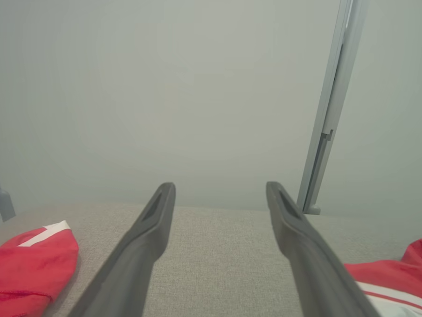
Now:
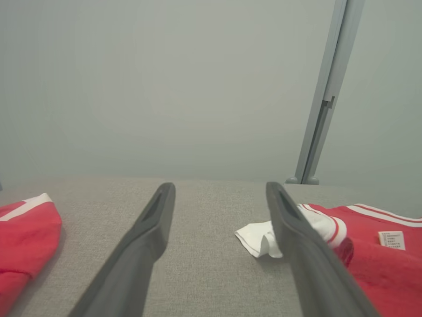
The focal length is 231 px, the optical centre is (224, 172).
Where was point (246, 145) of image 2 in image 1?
[249, 174]
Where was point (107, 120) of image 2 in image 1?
[119, 149]
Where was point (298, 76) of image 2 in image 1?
[298, 111]
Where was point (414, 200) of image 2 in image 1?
[410, 232]
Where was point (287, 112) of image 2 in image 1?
[288, 144]
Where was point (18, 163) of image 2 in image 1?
[32, 186]
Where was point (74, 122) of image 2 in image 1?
[88, 150]
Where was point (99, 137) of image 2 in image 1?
[110, 164]
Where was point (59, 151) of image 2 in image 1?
[72, 176]
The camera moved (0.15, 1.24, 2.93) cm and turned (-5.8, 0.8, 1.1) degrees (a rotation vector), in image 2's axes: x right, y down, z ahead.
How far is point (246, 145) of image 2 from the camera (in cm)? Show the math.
Match in image 1: (249, 174)
Lens distortion: small
Corrected for the turn = (249, 174) rotated by (5.8, -0.8, -1.1) degrees = (246, 150)
Parallax in y = 150 - 145 = 5 px, too small to triangulate
Depth ≈ 67.8 cm
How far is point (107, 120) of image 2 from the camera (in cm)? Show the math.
Match in image 1: (119, 149)
Lens distortion: small
Corrected for the turn = (119, 149) rotated by (5.8, -0.8, -1.1) degrees = (113, 127)
Parallax in y = 127 - 120 = 7 px, too small to triangulate
Depth ≈ 61.6 cm
